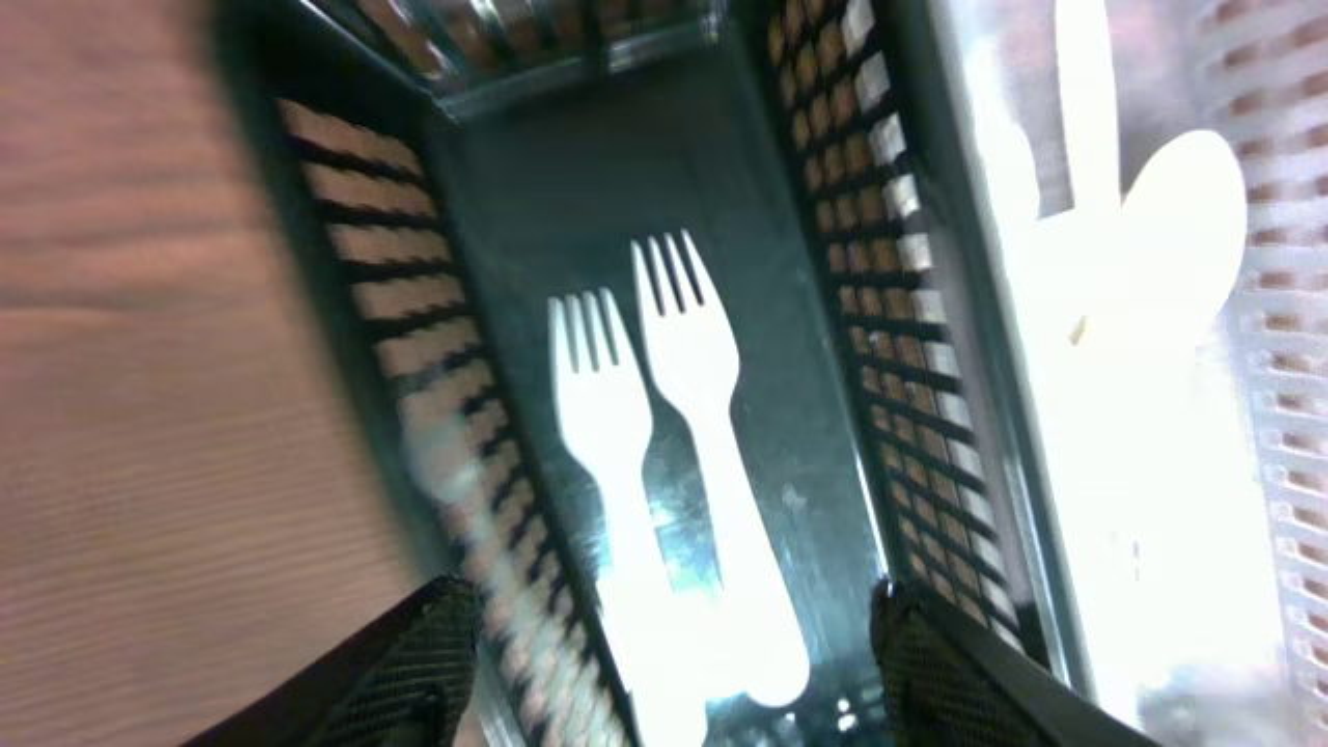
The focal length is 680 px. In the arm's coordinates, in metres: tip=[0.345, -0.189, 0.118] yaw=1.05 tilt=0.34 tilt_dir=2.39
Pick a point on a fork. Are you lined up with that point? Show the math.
Fork: pixel (685, 320)
Spot straight below the gripper: (635, 433)
Error right in the image ≈ 0.015 m
Error up in the image ≈ 0.036 m
Image right, in the arm's axes = (cos(yaw), sin(yaw)) = (cos(1.05), sin(1.05)) = (0.498, 0.867)
Image up, in the arm's axes = (-sin(yaw), cos(yaw)) = (-0.867, 0.498)
Move = error right × image right + error up × image up = 0.015 × (0.498, 0.867) + 0.036 × (-0.867, 0.498) = (-0.024, 0.031) m
New position = tip + move = (0.345, -0.189) + (-0.024, 0.031) = (0.321, -0.158) m
Length of the move = √((-0.024)² + 0.031²) = 0.039 m
Lined up (within 0.02 m)? 0.039 ≥ 0.02, so no
